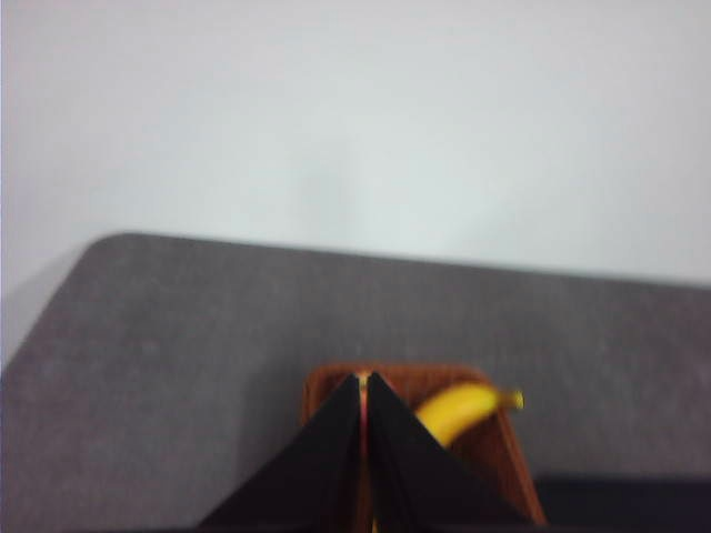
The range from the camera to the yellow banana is 19 inches.
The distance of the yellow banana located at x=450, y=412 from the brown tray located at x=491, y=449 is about 2 inches.
